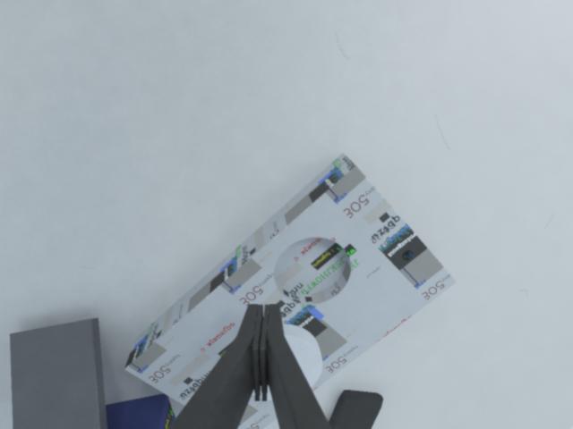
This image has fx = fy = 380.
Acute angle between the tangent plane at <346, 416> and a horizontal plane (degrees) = 0 deg
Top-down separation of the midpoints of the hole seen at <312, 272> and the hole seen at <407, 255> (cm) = 5 centimeters
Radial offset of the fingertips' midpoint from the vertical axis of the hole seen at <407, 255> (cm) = 7 centimeters
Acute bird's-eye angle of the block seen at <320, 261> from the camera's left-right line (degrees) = 42 deg
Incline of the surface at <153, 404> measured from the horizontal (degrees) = 90 deg
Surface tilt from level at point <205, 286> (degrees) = 90 deg
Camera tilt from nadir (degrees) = 24 deg
